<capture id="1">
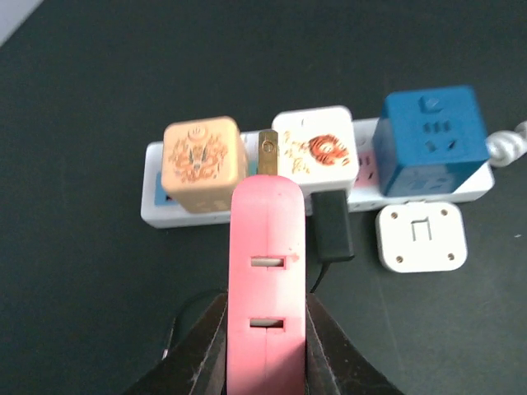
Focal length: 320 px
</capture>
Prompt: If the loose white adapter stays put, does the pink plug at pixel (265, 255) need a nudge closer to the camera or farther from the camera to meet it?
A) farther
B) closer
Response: A

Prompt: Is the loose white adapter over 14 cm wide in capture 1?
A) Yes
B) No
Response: B

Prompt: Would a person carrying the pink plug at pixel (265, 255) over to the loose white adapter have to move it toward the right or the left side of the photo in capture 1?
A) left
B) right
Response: B

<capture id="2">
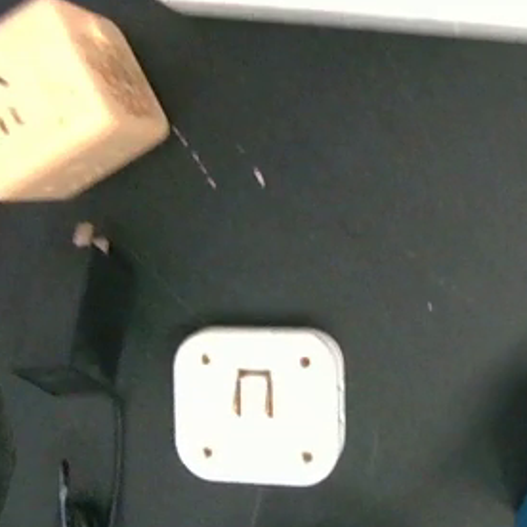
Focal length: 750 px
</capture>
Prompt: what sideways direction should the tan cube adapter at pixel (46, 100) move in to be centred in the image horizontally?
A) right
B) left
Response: A

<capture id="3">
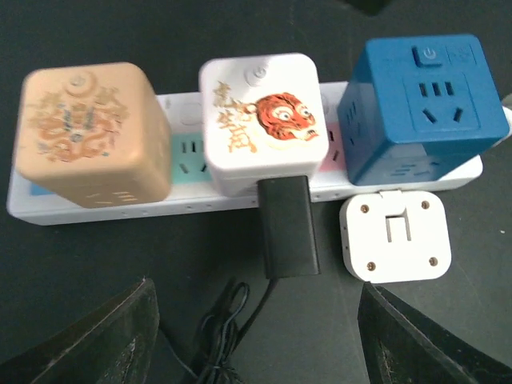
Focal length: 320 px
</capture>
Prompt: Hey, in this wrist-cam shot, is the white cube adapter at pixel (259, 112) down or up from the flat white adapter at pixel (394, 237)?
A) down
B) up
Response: B

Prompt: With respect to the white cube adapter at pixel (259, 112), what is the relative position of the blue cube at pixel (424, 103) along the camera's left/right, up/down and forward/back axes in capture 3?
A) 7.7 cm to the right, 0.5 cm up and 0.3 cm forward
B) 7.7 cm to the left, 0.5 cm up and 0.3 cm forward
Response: A

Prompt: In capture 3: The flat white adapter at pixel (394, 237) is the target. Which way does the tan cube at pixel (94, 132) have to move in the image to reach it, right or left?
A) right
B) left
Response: A

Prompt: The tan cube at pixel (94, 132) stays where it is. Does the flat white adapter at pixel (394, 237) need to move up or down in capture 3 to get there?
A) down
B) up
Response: B

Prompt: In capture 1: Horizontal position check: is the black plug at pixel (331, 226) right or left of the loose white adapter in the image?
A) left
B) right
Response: A

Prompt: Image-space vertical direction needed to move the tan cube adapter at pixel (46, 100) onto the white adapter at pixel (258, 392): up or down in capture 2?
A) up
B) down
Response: B

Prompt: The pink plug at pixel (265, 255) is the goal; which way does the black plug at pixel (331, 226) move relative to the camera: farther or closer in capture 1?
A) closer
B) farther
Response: A

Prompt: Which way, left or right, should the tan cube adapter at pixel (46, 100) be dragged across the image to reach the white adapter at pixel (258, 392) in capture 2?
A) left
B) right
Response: B

